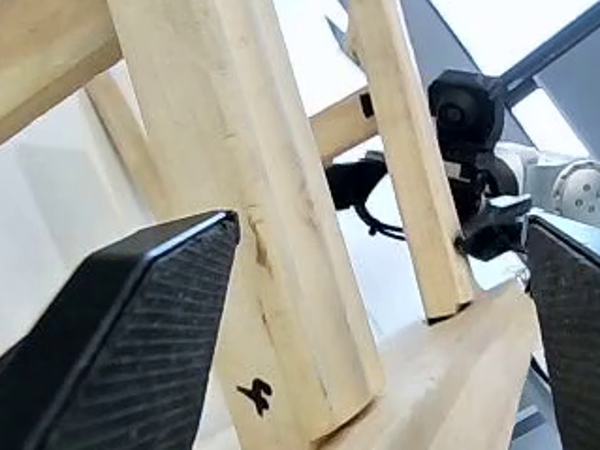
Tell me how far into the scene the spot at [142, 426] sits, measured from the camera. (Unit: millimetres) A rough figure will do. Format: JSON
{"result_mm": 73}
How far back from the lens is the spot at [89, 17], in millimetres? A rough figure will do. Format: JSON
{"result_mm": 150}
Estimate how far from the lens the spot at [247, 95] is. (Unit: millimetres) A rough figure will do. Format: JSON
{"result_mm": 120}
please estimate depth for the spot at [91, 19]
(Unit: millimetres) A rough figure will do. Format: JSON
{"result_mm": 150}
